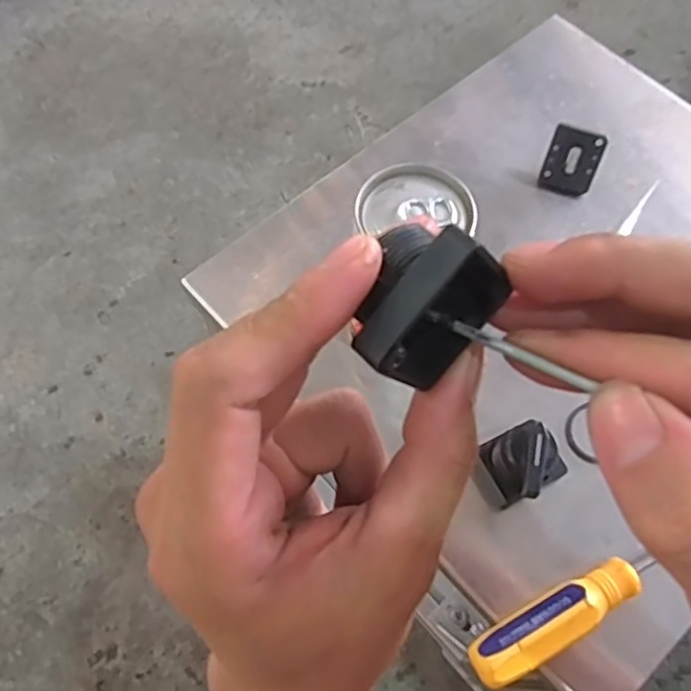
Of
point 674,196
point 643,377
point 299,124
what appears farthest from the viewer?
point 299,124

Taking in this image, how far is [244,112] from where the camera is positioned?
37.94 inches

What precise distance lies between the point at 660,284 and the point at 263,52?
0.983 m

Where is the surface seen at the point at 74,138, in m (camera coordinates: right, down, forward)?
(-0.374, -0.286, 0.943)

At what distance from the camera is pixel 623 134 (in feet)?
1.489

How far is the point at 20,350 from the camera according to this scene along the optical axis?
0.795 meters

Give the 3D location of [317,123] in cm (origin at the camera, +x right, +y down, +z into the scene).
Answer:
(-3.9, -30.7, 94.8)

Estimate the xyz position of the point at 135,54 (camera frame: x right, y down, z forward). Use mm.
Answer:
(-315, -436, 1024)

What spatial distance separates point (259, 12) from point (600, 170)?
791 mm

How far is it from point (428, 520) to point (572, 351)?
0.184 ft

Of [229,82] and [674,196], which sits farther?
[229,82]

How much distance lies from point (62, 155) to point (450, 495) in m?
0.914

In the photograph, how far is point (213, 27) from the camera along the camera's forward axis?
3.404 ft

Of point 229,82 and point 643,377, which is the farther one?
point 229,82

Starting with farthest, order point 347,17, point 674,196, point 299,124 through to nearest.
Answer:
point 347,17, point 299,124, point 674,196

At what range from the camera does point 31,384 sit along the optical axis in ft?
2.536

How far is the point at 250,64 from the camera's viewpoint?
3.303 ft

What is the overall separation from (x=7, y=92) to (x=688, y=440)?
3.606 ft

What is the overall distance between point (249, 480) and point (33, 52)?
1.106m

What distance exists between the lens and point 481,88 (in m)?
0.469

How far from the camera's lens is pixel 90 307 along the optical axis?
32.13 inches

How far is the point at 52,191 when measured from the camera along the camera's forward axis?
902mm
